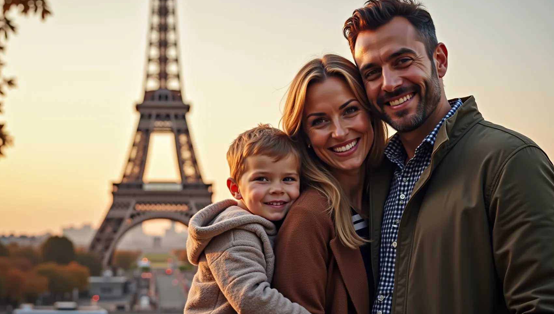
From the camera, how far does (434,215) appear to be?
3.16m

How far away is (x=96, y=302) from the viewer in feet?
147

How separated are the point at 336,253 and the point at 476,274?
26.9 inches

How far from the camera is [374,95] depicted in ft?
11.8

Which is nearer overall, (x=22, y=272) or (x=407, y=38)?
(x=407, y=38)

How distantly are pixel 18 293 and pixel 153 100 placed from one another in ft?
41.9

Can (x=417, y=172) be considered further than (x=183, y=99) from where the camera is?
No

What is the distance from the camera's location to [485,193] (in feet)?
9.87

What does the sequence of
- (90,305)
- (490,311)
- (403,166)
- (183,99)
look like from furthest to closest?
(90,305) → (183,99) → (403,166) → (490,311)

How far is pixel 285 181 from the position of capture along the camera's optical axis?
3.69 metres

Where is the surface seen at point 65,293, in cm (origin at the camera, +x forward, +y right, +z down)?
(4436, -1283, 829)

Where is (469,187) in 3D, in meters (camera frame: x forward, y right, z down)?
(3.07, 0.81, 0.13)

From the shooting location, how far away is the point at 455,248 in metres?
3.04

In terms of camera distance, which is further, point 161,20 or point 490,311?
point 161,20

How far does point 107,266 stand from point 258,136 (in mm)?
38409

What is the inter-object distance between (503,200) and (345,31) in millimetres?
1374

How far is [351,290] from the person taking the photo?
3421 millimetres

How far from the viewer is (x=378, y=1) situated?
11.7ft

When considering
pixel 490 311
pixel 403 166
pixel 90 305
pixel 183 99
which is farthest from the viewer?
pixel 90 305

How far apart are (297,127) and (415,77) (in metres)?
0.67

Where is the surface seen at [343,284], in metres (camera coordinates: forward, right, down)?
(3.44, 0.31, 0.60)

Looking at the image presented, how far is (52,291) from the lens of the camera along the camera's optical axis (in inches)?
1657

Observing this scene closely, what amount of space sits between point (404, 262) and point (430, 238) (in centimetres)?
21
